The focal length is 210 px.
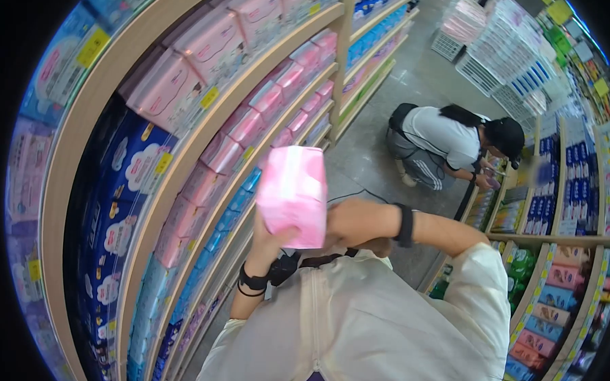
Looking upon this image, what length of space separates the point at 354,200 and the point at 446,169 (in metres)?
0.982

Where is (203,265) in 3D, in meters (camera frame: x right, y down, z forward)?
(-0.396, 0.277, 0.696)

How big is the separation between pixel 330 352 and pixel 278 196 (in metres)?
0.167

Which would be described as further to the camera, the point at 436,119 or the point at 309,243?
the point at 436,119

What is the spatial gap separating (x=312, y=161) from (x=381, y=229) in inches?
6.01

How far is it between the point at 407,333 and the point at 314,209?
16.2cm

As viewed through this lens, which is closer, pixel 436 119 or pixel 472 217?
pixel 436 119

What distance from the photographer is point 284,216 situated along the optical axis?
221mm

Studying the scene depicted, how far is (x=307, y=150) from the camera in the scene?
248 millimetres

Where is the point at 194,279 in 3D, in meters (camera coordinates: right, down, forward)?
(-0.442, 0.335, 0.682)

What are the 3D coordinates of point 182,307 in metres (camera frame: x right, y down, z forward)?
(-0.561, 0.496, 0.697)

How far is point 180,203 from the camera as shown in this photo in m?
0.471

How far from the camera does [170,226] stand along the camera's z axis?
0.461 metres

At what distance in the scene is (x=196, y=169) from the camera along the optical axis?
0.475 meters

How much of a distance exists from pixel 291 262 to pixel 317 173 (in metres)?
0.212

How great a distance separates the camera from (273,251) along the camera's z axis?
27.7 centimetres

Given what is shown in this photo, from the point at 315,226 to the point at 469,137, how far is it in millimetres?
997

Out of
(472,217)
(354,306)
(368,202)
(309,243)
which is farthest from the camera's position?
(472,217)

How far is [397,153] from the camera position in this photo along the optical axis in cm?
129.6

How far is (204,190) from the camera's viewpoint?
0.473 m

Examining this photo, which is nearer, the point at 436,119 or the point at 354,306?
the point at 354,306

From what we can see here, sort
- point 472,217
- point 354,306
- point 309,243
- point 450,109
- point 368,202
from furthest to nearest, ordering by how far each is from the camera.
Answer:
point 472,217
point 450,109
point 368,202
point 309,243
point 354,306

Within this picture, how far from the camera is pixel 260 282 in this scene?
0.327 m
